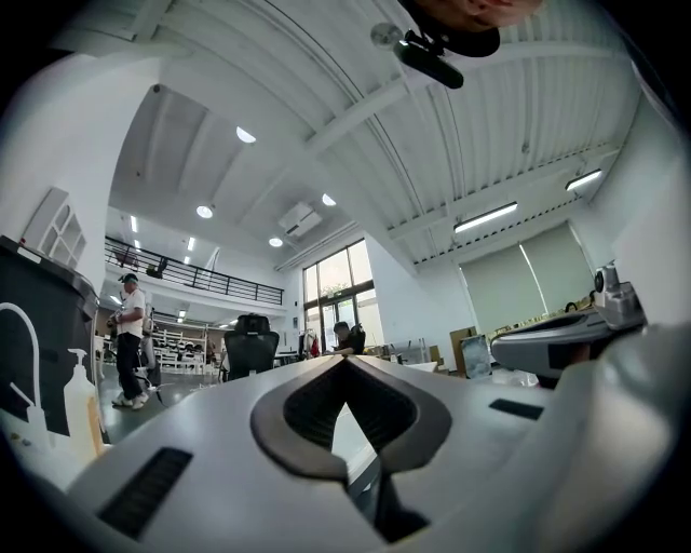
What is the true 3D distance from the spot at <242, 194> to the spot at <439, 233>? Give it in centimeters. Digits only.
599.7
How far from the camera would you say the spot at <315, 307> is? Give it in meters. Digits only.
6.271
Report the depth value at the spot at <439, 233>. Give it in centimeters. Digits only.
298.9
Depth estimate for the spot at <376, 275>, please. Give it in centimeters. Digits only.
481.1
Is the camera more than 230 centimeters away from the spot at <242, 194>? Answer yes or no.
Yes.
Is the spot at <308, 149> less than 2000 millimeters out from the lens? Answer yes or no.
Yes.
